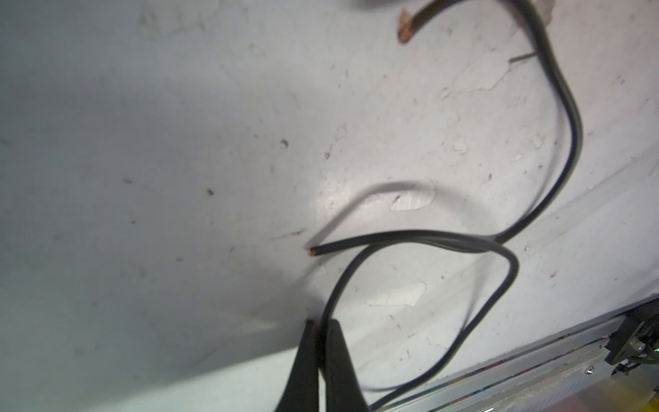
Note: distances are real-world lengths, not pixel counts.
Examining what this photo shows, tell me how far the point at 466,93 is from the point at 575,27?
0.045 metres

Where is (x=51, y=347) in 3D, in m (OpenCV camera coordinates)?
(-0.079, 0.039, 0.067)

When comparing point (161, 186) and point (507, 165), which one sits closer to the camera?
point (161, 186)

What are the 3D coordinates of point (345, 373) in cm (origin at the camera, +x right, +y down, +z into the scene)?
(0.6, 4.6, 6.7)

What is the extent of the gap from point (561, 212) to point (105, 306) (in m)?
0.195

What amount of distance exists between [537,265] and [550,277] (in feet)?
0.076

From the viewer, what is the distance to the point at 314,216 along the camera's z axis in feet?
0.250

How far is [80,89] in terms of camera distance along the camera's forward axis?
4.8 centimetres

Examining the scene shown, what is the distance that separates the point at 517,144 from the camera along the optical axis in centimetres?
9.1

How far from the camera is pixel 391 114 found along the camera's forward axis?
0.071m

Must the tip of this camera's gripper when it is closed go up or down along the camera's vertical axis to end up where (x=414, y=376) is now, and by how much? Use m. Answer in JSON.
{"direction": "down", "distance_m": 0.045}

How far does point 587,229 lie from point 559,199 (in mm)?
43

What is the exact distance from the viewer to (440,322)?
0.123 meters

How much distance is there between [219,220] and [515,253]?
142mm

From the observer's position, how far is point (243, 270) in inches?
3.00

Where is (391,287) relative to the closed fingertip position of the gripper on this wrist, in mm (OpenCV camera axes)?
(31, -16, 7)

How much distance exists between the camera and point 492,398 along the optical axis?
0.203 meters

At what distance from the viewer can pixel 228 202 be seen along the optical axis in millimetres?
66

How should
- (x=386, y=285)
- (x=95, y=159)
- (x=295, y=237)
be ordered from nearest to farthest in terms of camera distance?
(x=95, y=159) → (x=295, y=237) → (x=386, y=285)

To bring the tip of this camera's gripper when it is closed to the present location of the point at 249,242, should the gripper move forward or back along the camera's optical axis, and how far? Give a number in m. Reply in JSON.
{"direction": "back", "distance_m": 0.021}

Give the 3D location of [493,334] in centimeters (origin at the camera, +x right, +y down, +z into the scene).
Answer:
(11.0, 7.9, 14.9)

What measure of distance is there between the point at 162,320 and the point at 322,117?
0.078 metres

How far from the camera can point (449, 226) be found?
0.097 m

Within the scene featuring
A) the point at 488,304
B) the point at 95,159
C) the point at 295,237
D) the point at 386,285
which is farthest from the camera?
the point at 488,304

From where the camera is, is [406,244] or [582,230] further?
[582,230]

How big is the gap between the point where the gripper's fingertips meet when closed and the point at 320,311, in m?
0.010

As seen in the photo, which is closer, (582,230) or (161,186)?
(161,186)
